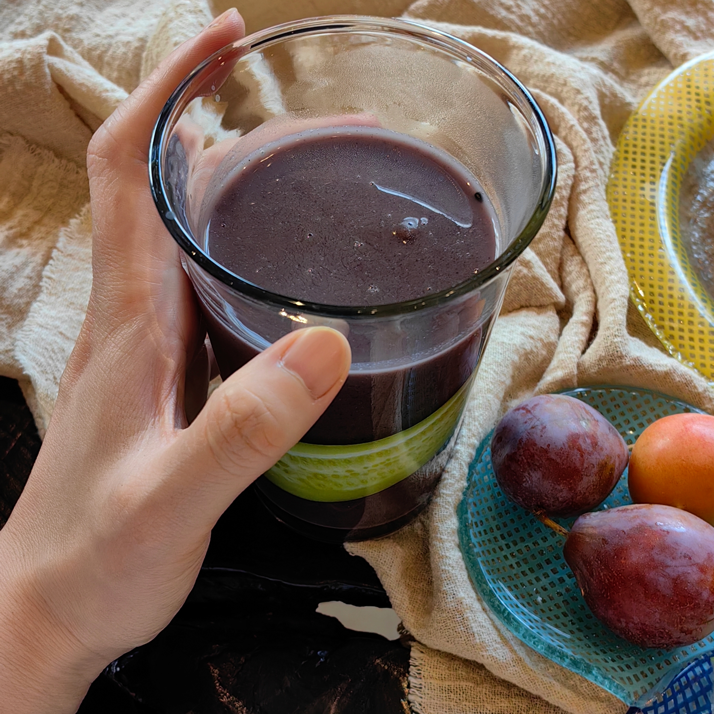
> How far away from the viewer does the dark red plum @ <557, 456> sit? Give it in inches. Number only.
12.5
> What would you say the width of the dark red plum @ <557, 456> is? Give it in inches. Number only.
1.5
